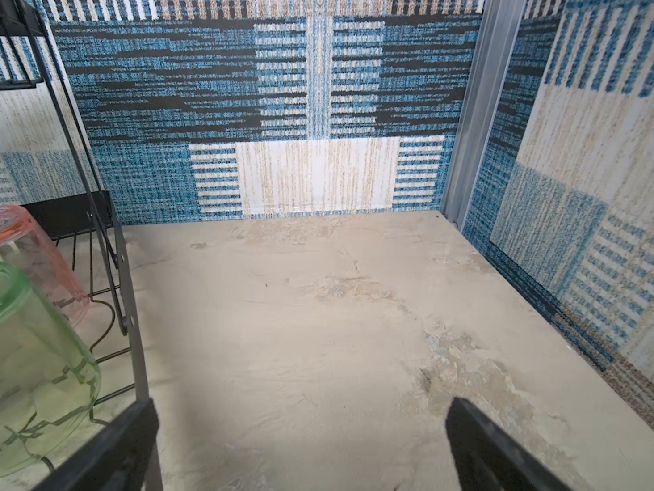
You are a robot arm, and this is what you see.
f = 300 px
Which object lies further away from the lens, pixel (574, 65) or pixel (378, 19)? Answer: Pixel (378, 19), it's more distant.
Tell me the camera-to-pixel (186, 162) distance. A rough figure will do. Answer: Close to 45 centimetres.
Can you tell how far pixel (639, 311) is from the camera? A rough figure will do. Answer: The depth is 29 centimetres.
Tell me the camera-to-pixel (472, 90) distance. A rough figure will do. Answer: That's 45 centimetres.
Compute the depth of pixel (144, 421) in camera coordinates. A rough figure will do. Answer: I'd say 9 centimetres.
